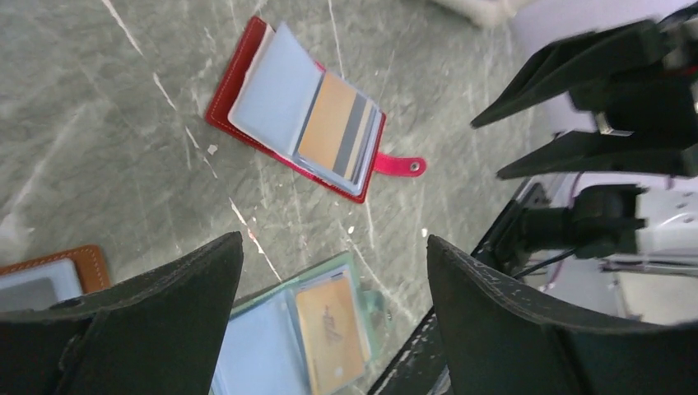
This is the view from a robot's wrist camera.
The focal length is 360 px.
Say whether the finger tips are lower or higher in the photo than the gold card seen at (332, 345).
Higher.
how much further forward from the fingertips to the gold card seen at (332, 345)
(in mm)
Roughly 12 millimeters.
